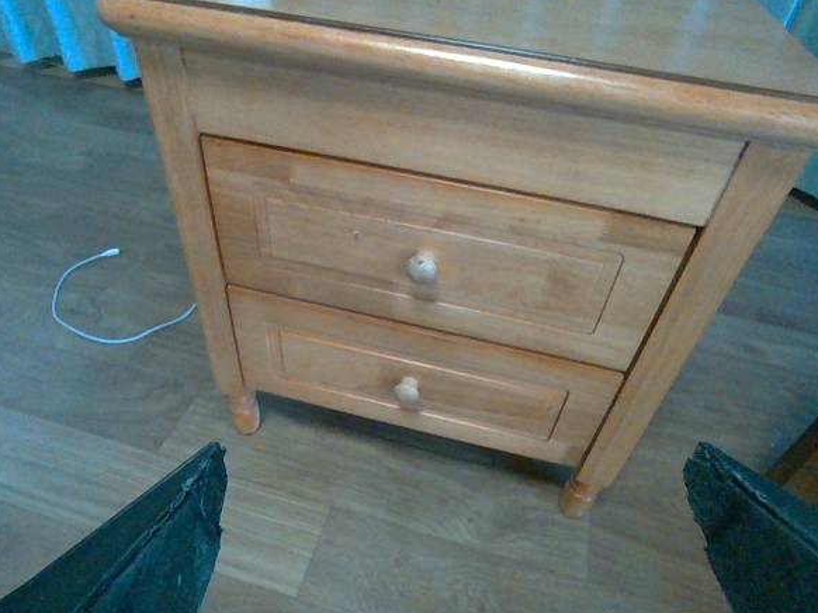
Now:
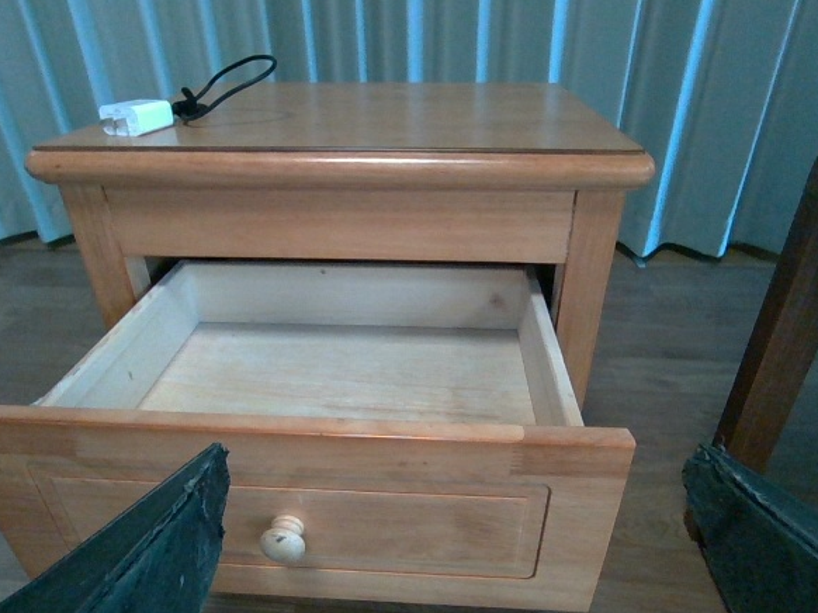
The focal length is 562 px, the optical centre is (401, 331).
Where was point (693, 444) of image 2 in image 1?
[768, 423]
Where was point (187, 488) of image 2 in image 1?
on the gripper
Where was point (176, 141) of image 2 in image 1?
[269, 2]
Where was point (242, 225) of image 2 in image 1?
[333, 118]
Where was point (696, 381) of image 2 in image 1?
[787, 354]
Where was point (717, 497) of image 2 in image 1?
on the gripper
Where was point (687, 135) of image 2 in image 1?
out of view
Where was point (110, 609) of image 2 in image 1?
on the gripper
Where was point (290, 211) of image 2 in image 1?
[390, 111]
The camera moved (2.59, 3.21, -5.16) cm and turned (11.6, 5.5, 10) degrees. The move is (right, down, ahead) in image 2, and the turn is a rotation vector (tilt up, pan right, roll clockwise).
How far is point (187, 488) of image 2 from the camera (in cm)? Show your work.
Match in image 1: it moves with the camera, so can't triangulate
Depth ≈ 8.1 cm
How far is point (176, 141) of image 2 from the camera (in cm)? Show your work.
Match in image 1: (269, 2)
Lens distortion: small
Without the rotation = (269, 2) rotated by (-11.6, -5.5, -10) degrees = (182, 162)
Parallax in y = 162 - 141 = 21 px
Pixels from centre = 162 - 331 = -169 px
Depth = (focal length · move down - pixels from centre · move ahead) / parallax = (562 · 3.21 - (-169) · (-5.16)) / 21 = (1804.02 - 872.04) / 21 = 931.98 / 21 = 44.4 cm
